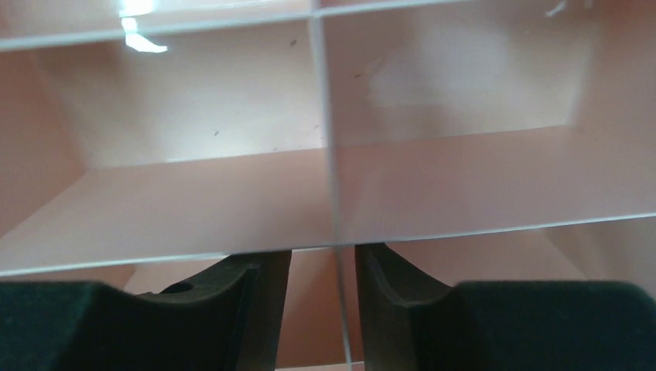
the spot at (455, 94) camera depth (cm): 14.3
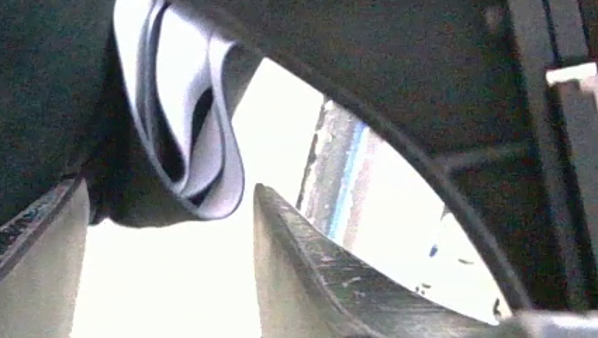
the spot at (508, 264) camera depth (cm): 11.5
